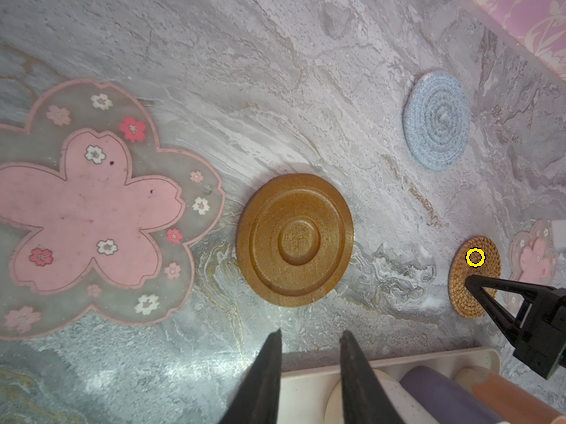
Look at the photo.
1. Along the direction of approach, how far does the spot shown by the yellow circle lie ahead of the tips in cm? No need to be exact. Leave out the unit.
20
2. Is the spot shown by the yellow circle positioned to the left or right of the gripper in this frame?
right
